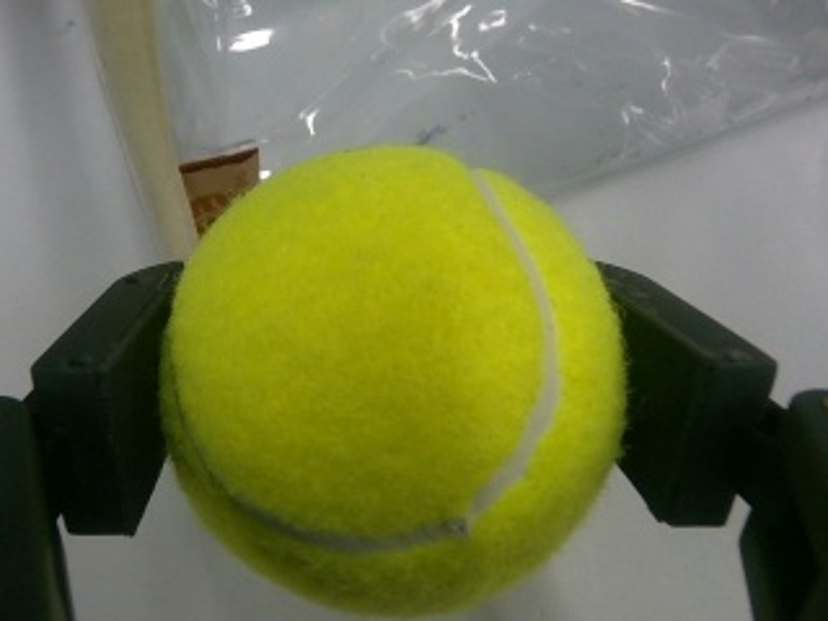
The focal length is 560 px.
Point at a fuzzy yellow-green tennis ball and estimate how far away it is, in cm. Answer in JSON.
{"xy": [394, 376], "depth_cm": 6.6}
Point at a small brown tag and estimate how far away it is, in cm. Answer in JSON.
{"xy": [221, 177], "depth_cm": 11.7}
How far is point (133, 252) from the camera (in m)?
0.172
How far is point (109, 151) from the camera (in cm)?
18.7
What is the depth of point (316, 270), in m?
0.071
